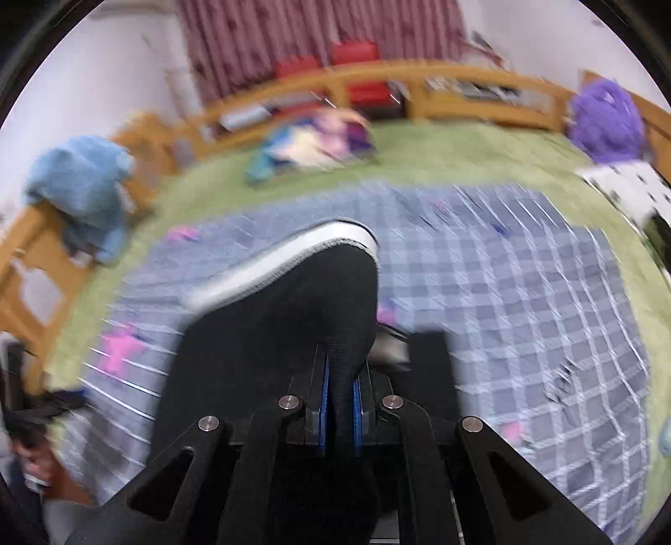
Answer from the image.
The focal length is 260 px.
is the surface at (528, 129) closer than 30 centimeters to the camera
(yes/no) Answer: no
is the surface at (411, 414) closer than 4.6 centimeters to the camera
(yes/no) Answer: no
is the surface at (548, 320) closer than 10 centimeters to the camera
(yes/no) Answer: no
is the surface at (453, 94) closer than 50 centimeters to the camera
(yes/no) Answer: no
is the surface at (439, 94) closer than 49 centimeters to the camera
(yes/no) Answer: no
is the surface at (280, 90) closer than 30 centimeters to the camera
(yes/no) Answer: no
